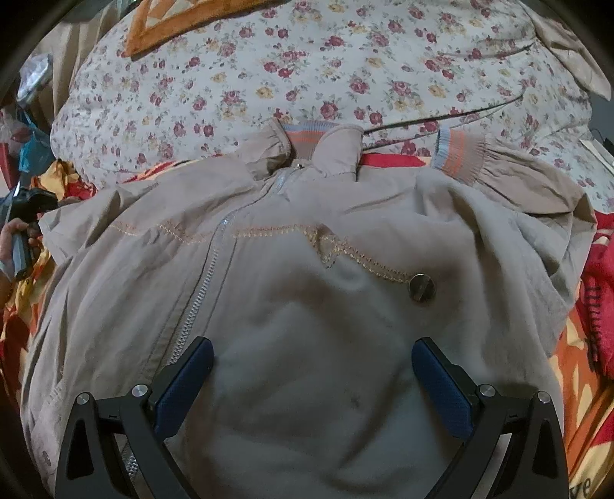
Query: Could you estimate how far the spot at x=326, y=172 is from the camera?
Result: roughly 22.2cm
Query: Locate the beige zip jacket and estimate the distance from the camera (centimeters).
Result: x=291, y=307, 11.4cm
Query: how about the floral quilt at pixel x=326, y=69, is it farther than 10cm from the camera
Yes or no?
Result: yes
